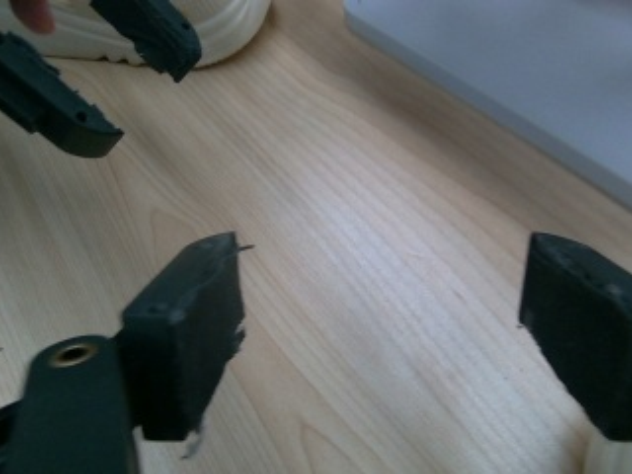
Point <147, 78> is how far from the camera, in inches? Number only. 10.8
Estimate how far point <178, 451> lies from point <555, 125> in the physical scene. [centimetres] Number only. 21.8
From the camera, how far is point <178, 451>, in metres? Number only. 0.164
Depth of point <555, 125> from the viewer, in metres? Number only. 0.199
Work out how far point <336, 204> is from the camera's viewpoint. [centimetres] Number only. 20.7
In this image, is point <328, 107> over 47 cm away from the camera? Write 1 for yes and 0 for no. 0
